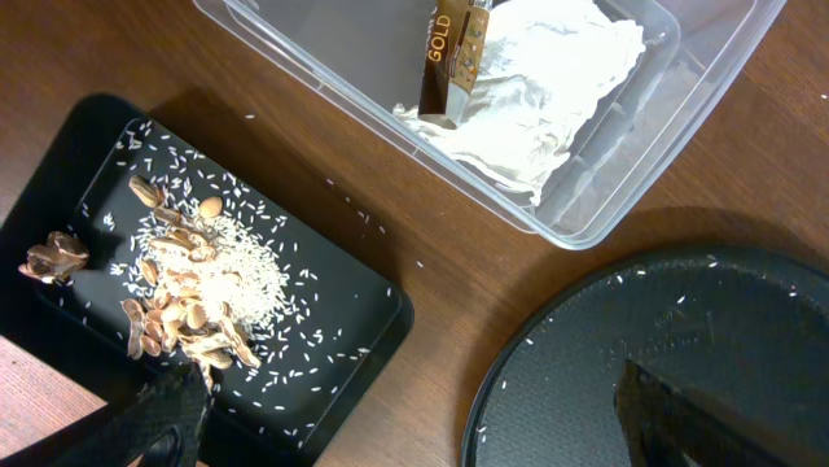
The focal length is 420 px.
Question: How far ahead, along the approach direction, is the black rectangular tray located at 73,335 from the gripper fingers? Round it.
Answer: 18 centimetres

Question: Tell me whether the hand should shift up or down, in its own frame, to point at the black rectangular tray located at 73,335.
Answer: Down

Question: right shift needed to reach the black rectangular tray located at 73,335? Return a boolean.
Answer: False

